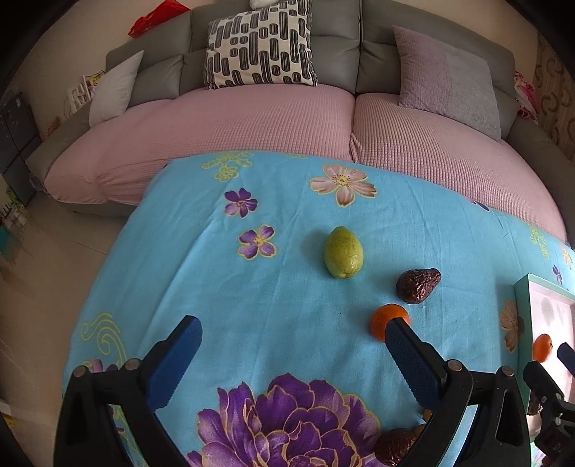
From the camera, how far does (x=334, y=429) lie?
0.446ft

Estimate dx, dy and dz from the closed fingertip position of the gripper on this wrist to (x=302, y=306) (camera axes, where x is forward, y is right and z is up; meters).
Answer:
(0.065, 0.010, -0.014)

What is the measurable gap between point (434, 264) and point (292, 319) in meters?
0.172

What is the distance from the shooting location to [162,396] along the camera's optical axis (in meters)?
0.062

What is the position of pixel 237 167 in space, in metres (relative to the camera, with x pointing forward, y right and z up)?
(0.298, -0.080, 0.126)

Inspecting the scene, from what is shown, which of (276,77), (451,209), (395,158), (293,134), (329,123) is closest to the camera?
(451,209)

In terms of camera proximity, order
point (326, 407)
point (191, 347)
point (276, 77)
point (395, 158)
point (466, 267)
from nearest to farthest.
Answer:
point (191, 347)
point (326, 407)
point (466, 267)
point (395, 158)
point (276, 77)

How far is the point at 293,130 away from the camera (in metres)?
0.389

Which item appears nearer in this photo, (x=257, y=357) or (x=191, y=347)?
(x=191, y=347)

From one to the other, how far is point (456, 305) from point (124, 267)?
38.6 centimetres

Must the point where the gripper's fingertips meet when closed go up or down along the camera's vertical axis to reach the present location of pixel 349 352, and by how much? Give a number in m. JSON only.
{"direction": "down", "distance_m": 0.051}

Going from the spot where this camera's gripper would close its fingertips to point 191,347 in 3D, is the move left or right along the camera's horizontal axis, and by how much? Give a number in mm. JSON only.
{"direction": "left", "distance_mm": 49}

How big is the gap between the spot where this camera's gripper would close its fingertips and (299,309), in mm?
66

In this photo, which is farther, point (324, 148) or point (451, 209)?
point (324, 148)

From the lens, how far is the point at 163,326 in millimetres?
177

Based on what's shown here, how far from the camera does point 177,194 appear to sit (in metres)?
0.274

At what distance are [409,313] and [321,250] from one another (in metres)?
0.112

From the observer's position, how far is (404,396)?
146mm

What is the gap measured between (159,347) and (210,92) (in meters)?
0.784

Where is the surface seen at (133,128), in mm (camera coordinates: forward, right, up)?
(502, -525, 415)

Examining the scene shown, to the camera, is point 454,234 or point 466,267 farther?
point 454,234

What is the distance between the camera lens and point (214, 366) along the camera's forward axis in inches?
6.43

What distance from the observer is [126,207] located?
560mm

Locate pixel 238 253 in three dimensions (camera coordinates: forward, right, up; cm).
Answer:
(22.3, -5.5, 0.0)

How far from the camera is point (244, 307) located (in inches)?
7.62

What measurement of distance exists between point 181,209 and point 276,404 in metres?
0.247

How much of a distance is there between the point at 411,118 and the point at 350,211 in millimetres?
429
